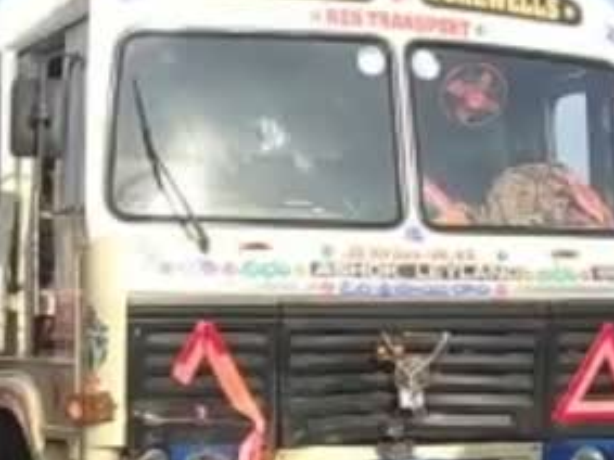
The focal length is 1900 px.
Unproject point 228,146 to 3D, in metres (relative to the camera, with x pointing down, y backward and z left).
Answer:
(-0.32, -7.30, 0.30)

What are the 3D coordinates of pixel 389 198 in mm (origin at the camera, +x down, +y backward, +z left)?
(-123, -7438, -323)

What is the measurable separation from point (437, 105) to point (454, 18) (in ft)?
1.24

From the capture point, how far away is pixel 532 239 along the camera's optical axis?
7.55 meters

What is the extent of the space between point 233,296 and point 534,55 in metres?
1.75

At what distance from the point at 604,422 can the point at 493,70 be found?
4.93ft

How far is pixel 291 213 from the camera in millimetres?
7289

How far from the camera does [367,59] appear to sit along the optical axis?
299 inches

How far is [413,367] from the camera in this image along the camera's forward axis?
725 centimetres

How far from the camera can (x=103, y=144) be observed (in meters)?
7.18

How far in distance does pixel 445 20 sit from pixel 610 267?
120cm

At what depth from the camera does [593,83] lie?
797cm

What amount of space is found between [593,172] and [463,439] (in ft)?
4.29

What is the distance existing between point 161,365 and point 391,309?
3.01ft

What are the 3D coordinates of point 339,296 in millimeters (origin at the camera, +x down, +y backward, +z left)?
(251, -7194, -124)

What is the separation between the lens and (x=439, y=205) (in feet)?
24.6

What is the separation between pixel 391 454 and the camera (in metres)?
7.20

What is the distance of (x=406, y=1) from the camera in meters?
7.68
